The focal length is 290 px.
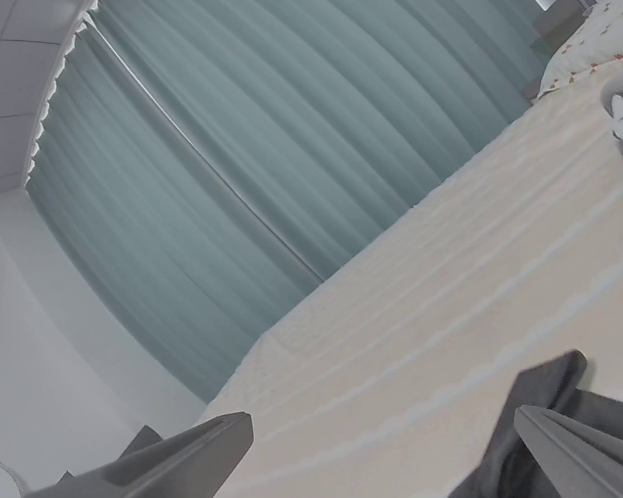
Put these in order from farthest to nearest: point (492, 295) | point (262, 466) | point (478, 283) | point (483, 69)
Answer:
1. point (483, 69)
2. point (262, 466)
3. point (478, 283)
4. point (492, 295)

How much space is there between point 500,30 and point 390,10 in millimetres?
499

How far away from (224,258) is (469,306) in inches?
62.31

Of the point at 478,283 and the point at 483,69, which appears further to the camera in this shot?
the point at 483,69

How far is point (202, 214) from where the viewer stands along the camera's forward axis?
163.7cm

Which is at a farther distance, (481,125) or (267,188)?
(267,188)

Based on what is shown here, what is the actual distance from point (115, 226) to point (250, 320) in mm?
1155

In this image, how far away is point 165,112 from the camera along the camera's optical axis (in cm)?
151.3

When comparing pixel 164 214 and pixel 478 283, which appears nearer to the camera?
pixel 478 283

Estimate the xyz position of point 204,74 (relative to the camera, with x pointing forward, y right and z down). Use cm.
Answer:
(138.7, -58.6, -89.7)

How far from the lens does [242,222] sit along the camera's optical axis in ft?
5.18

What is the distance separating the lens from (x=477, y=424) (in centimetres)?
13.7

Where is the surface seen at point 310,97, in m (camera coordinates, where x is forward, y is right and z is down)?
(1.273, -0.023, -0.694)

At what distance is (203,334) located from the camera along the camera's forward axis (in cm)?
195.5

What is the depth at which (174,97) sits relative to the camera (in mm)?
1472

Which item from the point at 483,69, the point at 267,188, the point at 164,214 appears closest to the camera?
the point at 483,69

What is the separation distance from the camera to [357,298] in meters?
0.59

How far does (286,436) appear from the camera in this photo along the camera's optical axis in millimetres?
334

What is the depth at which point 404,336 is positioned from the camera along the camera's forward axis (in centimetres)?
30.4

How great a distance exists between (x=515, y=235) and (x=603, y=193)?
106 millimetres

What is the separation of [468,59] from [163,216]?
1.82 m

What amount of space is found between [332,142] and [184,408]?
7.235 feet

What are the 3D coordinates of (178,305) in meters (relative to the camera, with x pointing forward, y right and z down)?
(1.929, -0.920, 0.370)
